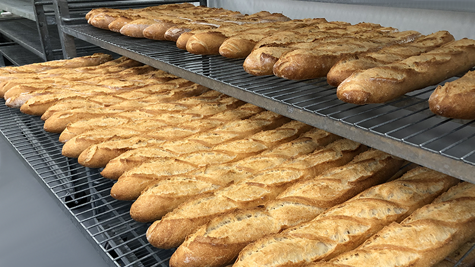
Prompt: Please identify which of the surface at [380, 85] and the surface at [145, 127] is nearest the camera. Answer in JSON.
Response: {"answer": "surface at [380, 85]"}

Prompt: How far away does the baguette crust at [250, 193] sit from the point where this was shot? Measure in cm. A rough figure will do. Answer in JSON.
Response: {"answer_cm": 86}

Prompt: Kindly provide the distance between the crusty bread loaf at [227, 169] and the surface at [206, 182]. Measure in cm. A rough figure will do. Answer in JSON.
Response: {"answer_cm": 4}

